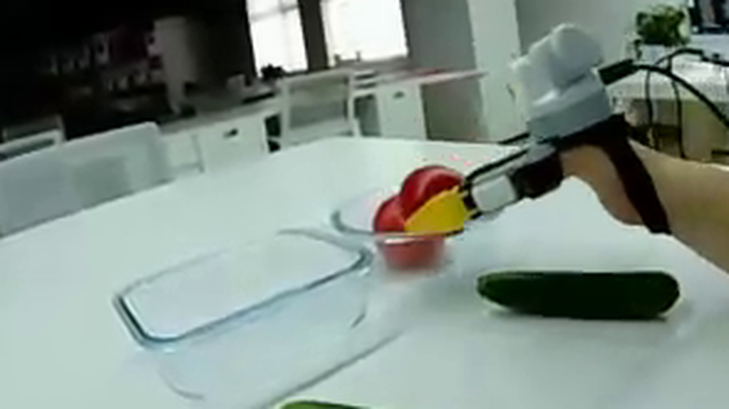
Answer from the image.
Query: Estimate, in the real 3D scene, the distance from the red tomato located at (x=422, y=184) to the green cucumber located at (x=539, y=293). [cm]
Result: Around 13.4 centimetres.
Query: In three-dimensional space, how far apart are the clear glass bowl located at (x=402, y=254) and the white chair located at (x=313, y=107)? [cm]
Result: Around 246.8 centimetres.
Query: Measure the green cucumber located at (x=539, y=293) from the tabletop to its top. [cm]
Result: Around 3.2 centimetres.
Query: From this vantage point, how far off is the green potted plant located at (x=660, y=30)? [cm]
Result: Around 235.7 centimetres.
